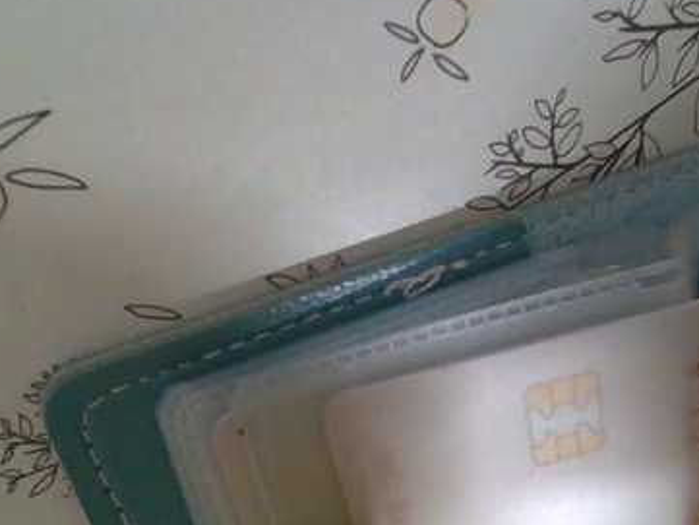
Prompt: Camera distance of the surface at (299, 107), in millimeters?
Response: About 80 mm.

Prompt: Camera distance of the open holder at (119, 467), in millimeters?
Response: About 82 mm.

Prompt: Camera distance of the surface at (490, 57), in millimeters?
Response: About 86 mm.

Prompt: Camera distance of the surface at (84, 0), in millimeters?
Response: About 70 mm.

